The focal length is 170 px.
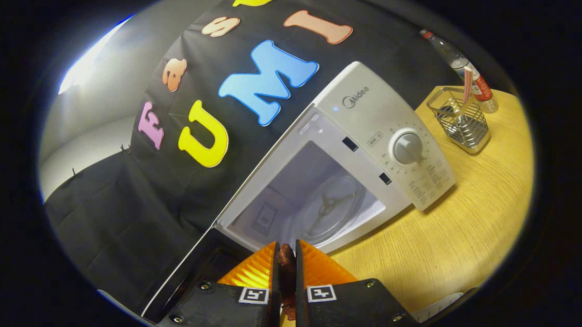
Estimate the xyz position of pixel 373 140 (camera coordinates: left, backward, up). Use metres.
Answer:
(-0.087, -0.165, 0.029)

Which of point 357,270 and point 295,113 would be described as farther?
point 295,113

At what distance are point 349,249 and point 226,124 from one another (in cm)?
69.7

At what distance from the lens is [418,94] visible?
1.502 feet

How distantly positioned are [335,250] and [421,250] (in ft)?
0.63

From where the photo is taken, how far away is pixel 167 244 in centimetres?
70.0

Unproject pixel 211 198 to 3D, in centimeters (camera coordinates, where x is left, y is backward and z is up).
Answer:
(44.0, -84.6, -21.5)

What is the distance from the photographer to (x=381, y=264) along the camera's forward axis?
19.3 centimetres

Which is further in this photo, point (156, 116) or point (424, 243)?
point (156, 116)

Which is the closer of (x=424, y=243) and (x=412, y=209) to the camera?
(x=424, y=243)

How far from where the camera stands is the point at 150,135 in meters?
0.83

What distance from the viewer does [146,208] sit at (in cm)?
77.1

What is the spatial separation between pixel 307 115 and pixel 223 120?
2.006ft

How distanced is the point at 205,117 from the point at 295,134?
2.224ft

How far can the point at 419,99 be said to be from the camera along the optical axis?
46.4 centimetres

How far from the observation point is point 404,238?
0.655ft

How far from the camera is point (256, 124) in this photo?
2.193 feet
